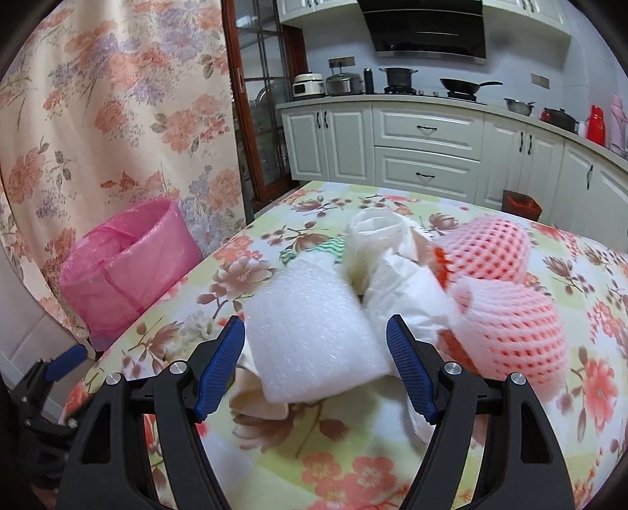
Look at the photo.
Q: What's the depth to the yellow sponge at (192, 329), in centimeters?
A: about 18.0 centimeters
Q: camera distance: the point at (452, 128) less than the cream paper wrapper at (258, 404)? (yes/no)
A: no
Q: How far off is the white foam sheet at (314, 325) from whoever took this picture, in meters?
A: about 0.117 meters
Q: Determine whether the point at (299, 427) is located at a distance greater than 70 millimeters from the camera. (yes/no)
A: yes
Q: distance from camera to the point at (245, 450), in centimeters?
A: about 12.3 centimeters
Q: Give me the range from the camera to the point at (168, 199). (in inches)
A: about 13.1 inches
